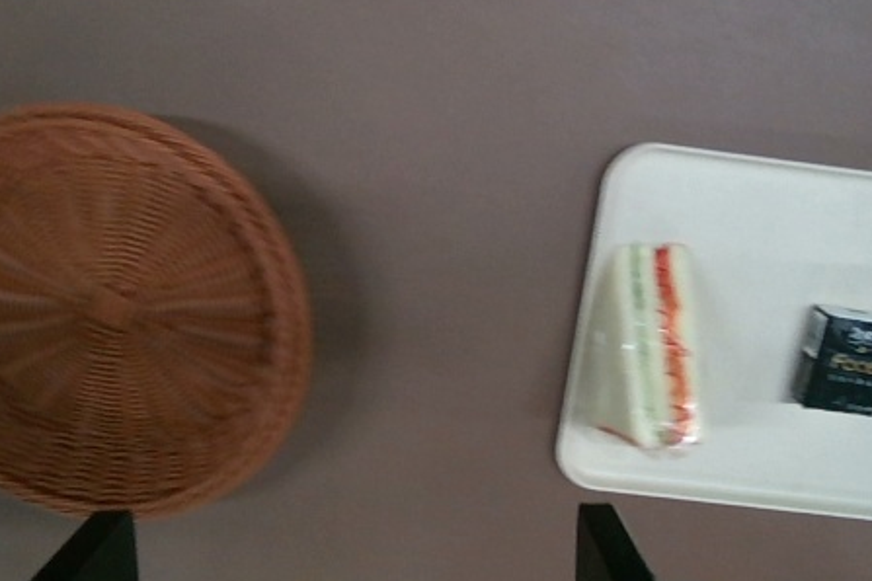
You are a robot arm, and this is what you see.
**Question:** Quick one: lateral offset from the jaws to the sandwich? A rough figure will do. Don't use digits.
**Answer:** right by sixteen centimetres

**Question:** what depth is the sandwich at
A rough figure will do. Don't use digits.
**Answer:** fifty-six centimetres

